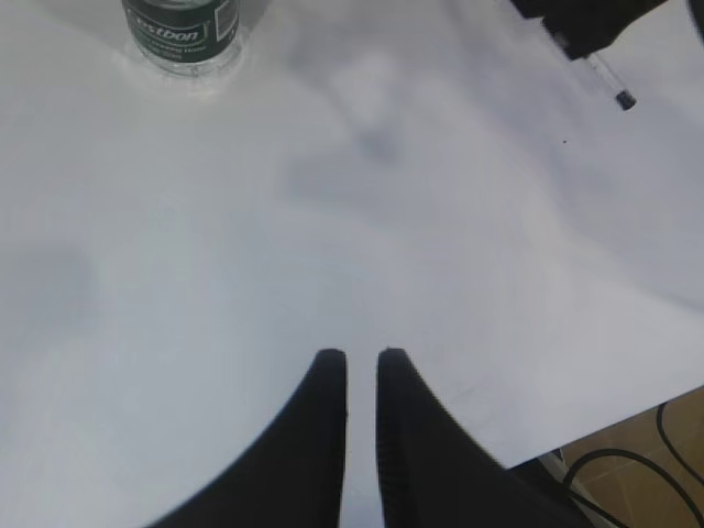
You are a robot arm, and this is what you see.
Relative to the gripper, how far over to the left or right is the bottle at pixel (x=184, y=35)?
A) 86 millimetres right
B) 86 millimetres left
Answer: B
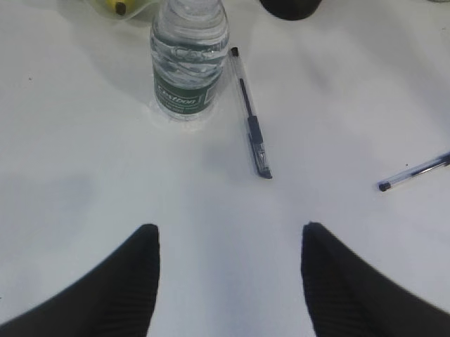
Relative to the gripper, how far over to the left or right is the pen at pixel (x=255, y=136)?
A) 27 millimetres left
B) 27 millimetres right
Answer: B
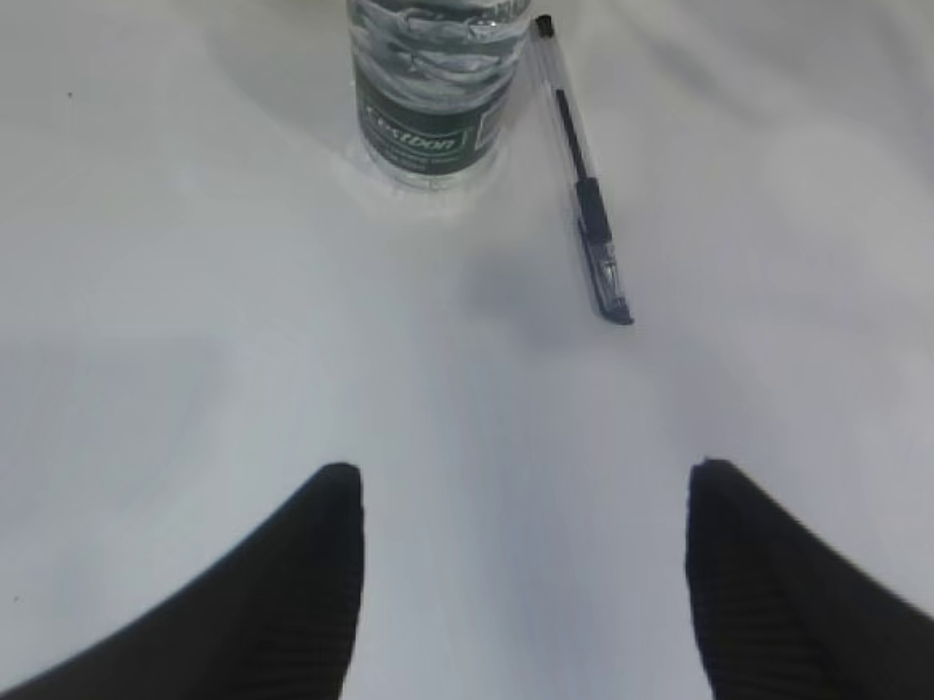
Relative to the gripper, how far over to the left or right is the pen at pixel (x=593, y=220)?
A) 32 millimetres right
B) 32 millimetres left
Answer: A
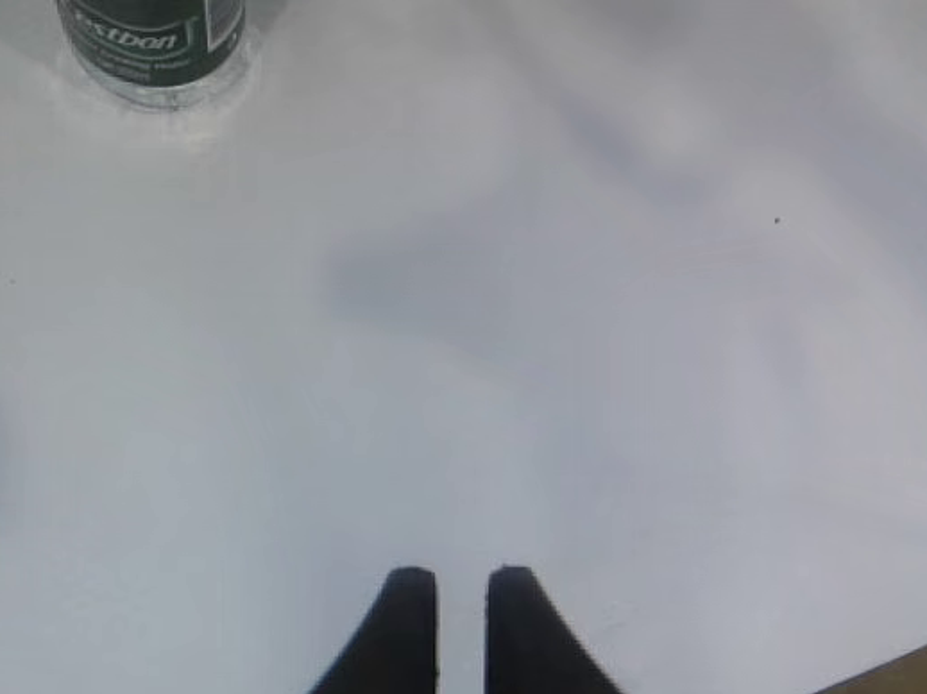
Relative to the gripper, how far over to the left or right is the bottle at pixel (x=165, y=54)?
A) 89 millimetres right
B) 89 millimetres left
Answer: B
